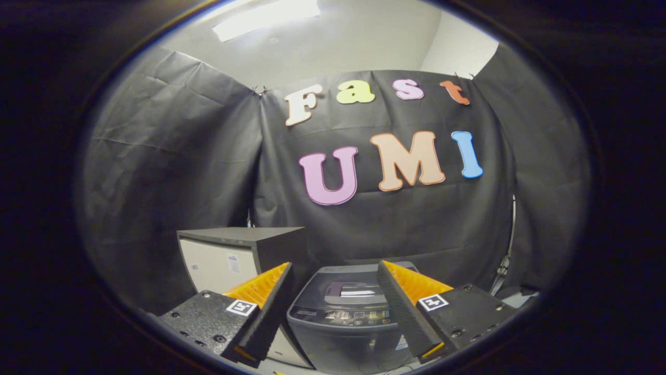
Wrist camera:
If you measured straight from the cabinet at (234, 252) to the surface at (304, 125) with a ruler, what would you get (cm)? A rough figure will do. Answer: 84 cm
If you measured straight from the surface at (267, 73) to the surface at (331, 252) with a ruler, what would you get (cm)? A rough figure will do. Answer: 174 cm
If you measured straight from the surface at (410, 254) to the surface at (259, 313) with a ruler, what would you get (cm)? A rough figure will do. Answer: 79 cm
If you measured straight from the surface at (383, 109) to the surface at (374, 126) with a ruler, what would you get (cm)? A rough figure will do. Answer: 15 cm
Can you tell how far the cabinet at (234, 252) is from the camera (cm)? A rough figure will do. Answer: 28 cm
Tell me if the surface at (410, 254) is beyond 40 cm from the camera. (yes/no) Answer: yes
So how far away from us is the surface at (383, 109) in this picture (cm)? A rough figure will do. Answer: 80 cm
